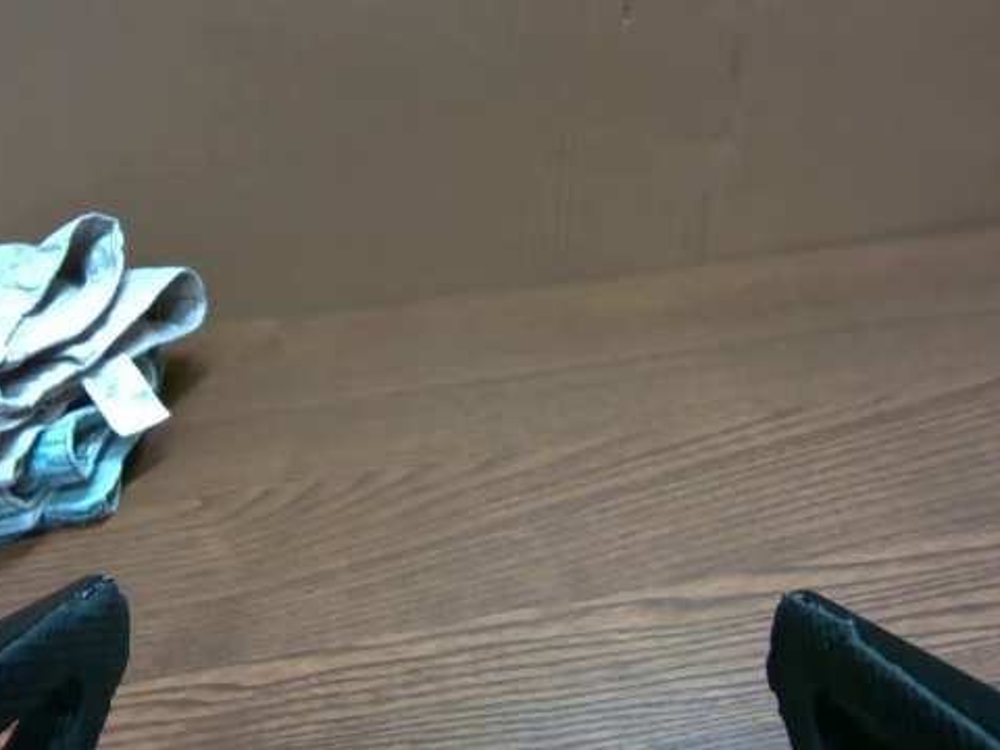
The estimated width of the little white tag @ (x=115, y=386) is 3.1 centimetres.
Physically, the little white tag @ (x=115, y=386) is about 4.5 centimetres in length.
